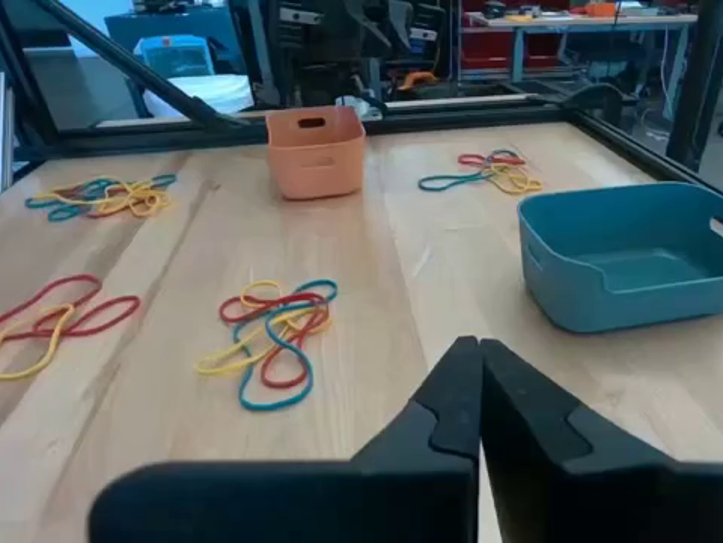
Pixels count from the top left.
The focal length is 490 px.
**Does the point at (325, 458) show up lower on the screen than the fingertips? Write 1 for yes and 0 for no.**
1.

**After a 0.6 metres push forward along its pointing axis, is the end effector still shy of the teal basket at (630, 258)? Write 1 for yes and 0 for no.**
0

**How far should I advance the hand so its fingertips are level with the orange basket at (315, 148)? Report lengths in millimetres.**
389 millimetres along the approach axis.

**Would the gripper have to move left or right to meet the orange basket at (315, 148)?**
Left, as far as I can tell.

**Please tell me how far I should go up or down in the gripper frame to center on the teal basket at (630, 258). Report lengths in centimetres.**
Go 6.9 centimetres down.

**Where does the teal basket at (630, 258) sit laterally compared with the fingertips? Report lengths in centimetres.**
14.6 centimetres to the right, more or less.

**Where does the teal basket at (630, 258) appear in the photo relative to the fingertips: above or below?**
The teal basket at (630, 258) appears above the fingertips in the photo.

